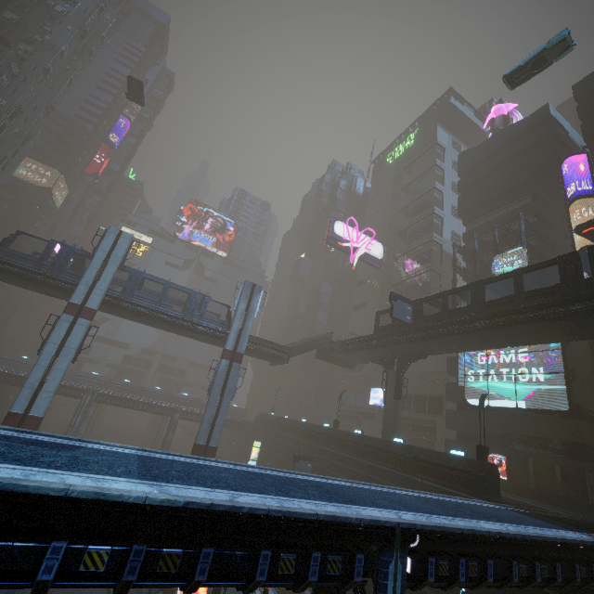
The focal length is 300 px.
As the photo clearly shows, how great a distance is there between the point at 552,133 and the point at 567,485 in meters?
36.5

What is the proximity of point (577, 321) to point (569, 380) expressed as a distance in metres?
9.55

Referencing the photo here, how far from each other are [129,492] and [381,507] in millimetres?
7284

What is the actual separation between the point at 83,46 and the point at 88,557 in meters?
88.9

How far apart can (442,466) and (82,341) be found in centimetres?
3042

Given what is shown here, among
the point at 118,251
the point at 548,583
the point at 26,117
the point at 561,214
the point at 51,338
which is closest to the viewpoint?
the point at 548,583

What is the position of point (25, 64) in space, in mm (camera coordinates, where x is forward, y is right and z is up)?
(49688, -45417, 38896)

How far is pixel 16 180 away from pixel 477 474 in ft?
322

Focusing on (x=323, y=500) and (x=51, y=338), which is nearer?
(x=323, y=500)

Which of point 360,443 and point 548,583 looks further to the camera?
point 360,443

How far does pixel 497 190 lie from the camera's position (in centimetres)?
3803

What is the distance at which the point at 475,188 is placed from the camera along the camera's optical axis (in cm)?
4128

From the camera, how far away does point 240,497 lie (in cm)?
680

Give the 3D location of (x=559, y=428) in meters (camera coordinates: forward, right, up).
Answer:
(24.38, 21.52, -10.78)

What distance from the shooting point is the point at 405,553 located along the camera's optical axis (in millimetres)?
8320

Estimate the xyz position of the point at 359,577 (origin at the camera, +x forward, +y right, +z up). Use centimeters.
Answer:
(745, 157, -704)

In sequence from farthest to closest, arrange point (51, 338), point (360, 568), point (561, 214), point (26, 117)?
point (26, 117)
point (561, 214)
point (51, 338)
point (360, 568)

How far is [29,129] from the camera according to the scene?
53750 millimetres

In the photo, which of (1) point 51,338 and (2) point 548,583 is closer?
(2) point 548,583

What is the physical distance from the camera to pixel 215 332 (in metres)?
31.9

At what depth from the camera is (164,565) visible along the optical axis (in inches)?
231

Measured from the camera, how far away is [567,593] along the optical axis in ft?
44.8

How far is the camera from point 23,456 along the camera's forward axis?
6195 mm
